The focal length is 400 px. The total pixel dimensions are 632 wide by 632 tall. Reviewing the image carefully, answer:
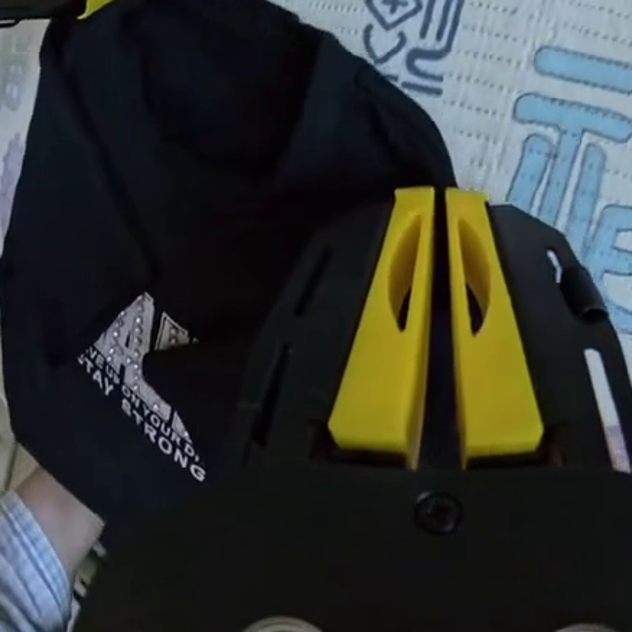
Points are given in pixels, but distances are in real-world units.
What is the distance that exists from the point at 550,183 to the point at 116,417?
0.443 meters

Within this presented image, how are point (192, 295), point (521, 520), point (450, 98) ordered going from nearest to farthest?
point (521, 520)
point (450, 98)
point (192, 295)

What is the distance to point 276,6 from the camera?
194 millimetres

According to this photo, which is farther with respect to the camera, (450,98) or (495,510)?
(450,98)

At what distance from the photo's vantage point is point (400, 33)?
174mm

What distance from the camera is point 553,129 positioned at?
155mm

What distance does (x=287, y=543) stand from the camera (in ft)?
0.182

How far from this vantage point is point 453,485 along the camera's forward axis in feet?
0.179

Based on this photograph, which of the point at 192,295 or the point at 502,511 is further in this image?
the point at 192,295

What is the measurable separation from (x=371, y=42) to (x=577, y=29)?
0.366 ft

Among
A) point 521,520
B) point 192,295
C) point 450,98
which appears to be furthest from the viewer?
point 192,295

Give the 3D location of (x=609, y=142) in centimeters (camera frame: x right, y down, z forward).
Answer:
(13.8, -7.8, 14.4)

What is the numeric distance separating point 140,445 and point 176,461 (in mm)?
51

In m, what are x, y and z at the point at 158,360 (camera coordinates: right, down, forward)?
(-0.129, 0.040, 0.336)

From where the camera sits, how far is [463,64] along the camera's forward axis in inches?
6.48

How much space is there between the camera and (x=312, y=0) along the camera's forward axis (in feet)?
0.629

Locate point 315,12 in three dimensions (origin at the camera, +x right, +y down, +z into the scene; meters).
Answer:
(-0.011, -0.170, 0.193)

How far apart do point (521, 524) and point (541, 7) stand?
0.213 m

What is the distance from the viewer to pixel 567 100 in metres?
0.147

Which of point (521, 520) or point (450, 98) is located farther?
point (450, 98)

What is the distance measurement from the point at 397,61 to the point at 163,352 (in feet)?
0.900

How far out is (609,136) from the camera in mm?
143

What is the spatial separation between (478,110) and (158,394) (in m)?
0.336
